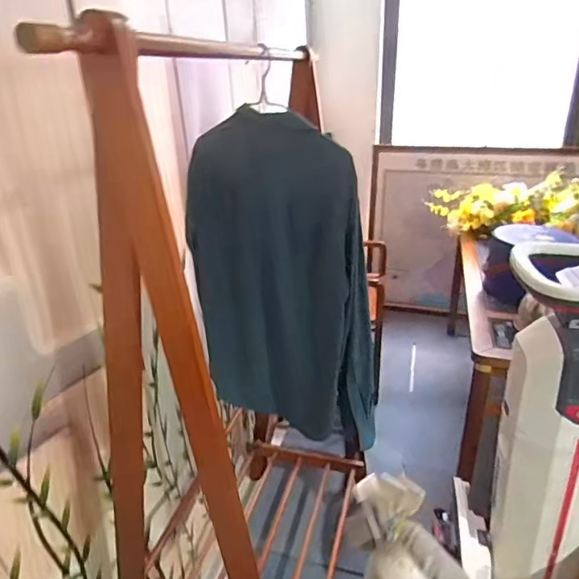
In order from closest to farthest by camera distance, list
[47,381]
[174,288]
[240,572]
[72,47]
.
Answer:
[72,47] → [174,288] → [240,572] → [47,381]

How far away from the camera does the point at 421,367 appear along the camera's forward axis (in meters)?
2.772

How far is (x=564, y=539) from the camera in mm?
1039

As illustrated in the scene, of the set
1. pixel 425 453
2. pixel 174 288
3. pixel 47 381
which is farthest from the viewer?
pixel 425 453

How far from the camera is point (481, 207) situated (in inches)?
91.58

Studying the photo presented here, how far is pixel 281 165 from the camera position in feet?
3.257

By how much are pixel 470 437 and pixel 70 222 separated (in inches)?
48.24

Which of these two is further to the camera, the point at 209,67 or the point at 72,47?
the point at 209,67

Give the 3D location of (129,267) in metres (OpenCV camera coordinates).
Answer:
(-0.194, -0.027, 0.586)

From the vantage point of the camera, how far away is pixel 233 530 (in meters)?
0.710

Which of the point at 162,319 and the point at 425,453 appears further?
the point at 425,453

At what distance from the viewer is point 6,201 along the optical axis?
753 millimetres

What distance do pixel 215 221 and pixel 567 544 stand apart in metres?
1.047

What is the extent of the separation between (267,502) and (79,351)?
1.070m

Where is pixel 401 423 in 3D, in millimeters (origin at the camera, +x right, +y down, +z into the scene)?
(533, 636, 2294)

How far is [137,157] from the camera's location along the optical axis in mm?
506

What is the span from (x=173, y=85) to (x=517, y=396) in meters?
1.081

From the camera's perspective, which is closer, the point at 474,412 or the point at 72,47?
the point at 72,47

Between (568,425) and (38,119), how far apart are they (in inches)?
43.21

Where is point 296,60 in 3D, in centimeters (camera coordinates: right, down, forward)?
(1.7, -58.5, 123.6)

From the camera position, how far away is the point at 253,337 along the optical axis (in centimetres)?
120.9

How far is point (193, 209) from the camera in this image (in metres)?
1.134

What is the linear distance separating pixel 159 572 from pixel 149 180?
115.0 centimetres
